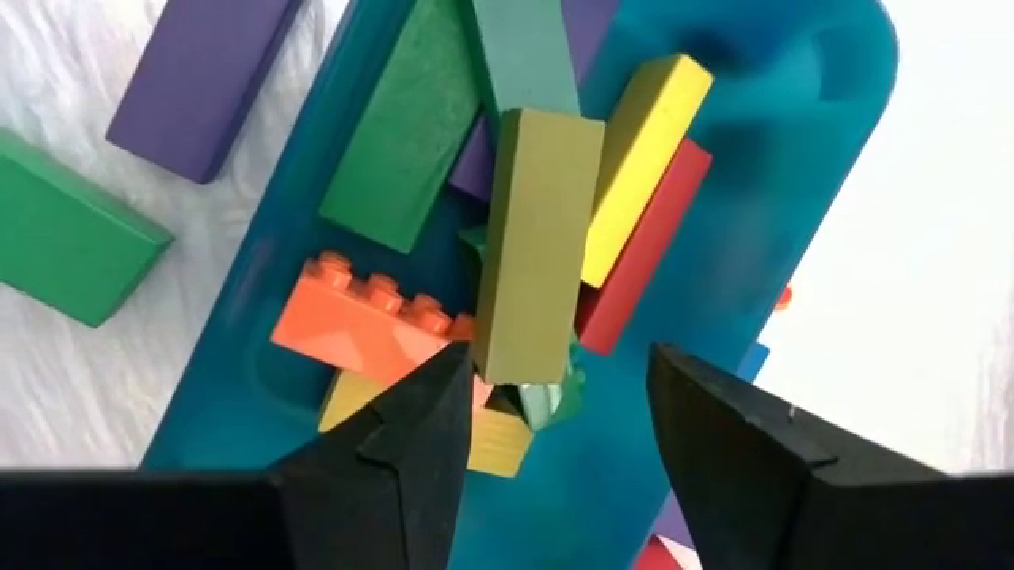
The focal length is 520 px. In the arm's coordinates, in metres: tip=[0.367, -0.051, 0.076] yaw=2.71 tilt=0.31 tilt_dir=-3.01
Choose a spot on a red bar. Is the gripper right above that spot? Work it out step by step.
Red bar: at (648, 252)
Going straight down, the gripper lands at: (516, 331)
Error right in the picture ≈ 0.051 m
Error up in the picture ≈ 0.017 m
Picture right, in the arm's axes = (cos(yaw), sin(yaw)) = (cos(2.71), sin(2.71)) = (-0.908, 0.418)
Picture up, in the arm's axes = (-sin(yaw), cos(yaw)) = (-0.418, -0.908)
Move = error right * picture right + error up * picture up = 0.051 * (-0.908, 0.418) + 0.017 * (-0.418, -0.908) = (-0.053, 0.006) m
Goal = tip + move = (0.367, -0.051) + (-0.053, 0.006) = (0.314, -0.045) m
Distance to move = sqrt((-0.053)^2 + 0.006^2) = 0.053 m
Lined up (within 0.02 m)? 0.053 >= 0.02, so no
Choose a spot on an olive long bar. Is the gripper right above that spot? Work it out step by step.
Olive long bar: at (539, 260)
Going straight down, the gripper lands at: (516, 331)
Error right in the picture ≈ 0.006 m
Error up in the picture ≈ 0.019 m
Picture right, in the arm's axes = (cos(yaw), sin(yaw)) = (cos(2.71), sin(2.71)) = (-0.908, 0.418)
Picture up, in the arm's axes = (-sin(yaw), cos(yaw)) = (-0.418, -0.908)
Move = error right * picture right + error up * picture up = 0.006 * (-0.908, 0.418) + 0.019 * (-0.418, -0.908) = (-0.013, -0.015) m
Goal = tip + move = (0.367, -0.051) + (-0.013, -0.015) = (0.354, -0.066) m
Distance to move = sqrt((-0.013)^2 + (-0.015)^2) = 0.01985 m
Lined up (within 0.02 m)? 0.01985 < 0.02, so yes
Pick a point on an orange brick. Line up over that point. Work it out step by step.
Orange brick: at (368, 314)
Going straight down, the gripper lands at: (516, 331)
Error right in the picture ≈ -0.039 m
Error up in the picture ≈ 0.005 m
Picture right, in the arm's axes = (cos(yaw), sin(yaw)) = (cos(2.71), sin(2.71)) = (-0.908, 0.418)
Picture up, in the arm's axes = (-sin(yaw), cos(yaw)) = (-0.418, -0.908)
Move = error right * picture right + error up * picture up = -0.039 * (-0.908, 0.418) + 0.005 * (-0.418, -0.908) = (0.033, -0.021) m
Goal = tip + move = (0.367, -0.051) + (0.033, -0.021) = (0.400, -0.072) m
Distance to move = sqrt(0.033^2 + (-0.021)^2) = 0.039 m
Lined up before moving (within 0.02 m)? 0.039 >= 0.02, so no
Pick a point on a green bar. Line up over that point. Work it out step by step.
Green bar: at (409, 146)
Going straight down, the gripper lands at: (516, 331)
Error right in the picture ≈ -0.025 m
Error up in the picture ≈ 0.050 m
Picture right, in the arm's axes = (cos(yaw), sin(yaw)) = (cos(2.71), sin(2.71)) = (-0.908, 0.418)
Picture up, in the arm's axes = (-sin(yaw), cos(yaw)) = (-0.418, -0.908)
Move = error right * picture right + error up * picture up = -0.025 * (-0.908, 0.418) + 0.050 * (-0.418, -0.908) = (0.002, -0.056) m
Goal = tip + move = (0.367, -0.051) + (0.002, -0.056) = (0.369, -0.107) m
Distance to move = sqrt(0.002^2 + (-0.056)^2) = 0.056 m
Lined up before moving (within 0.02 m)? 0.056 >= 0.02, so no
